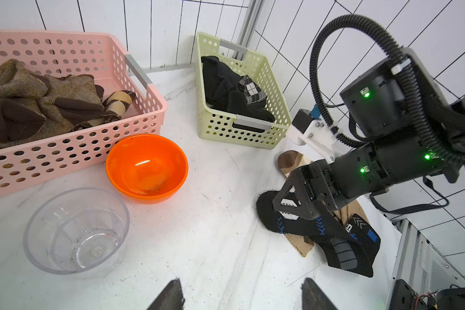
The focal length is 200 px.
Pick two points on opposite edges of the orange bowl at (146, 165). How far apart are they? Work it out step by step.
Actual size ≈ 10.1 cm
Opposite edges: (129, 196), (164, 137)
Size in pixels = sqrt((164 - 129)^2 + (196 - 137)^2) = 69 px
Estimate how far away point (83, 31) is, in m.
0.38
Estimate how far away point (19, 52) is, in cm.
31.3
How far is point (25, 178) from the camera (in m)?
0.25
